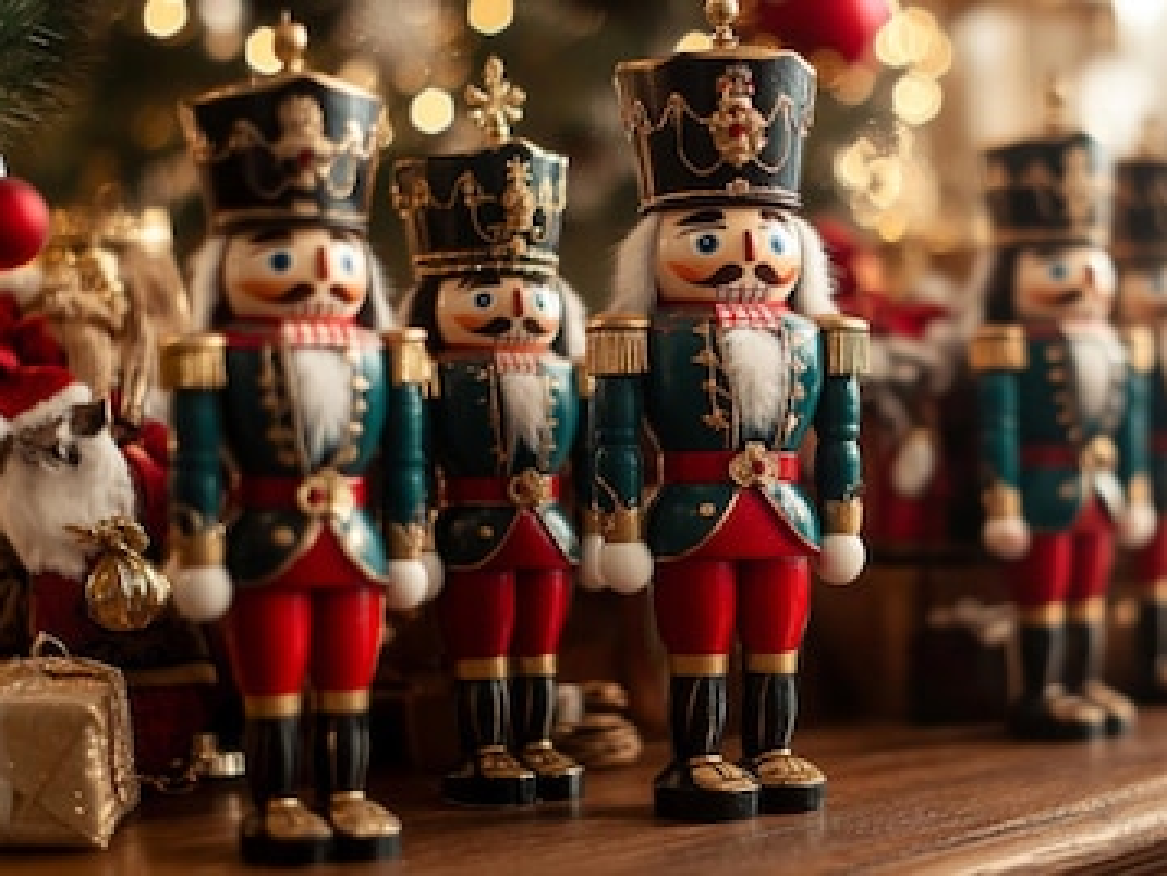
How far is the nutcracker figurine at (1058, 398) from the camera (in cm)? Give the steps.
Edge pixels: (1038, 136), (1081, 738)
Actual size ≈ 37.0 cm
Size in the image = √((1081 − 1038)² + (738 − 136)²) = 604 px
Focal length ≈ 2100 px
Depth = focal length × actual size ÷ size in the image = 2100 × 37.0 ÷ 604 = 128.6 cm
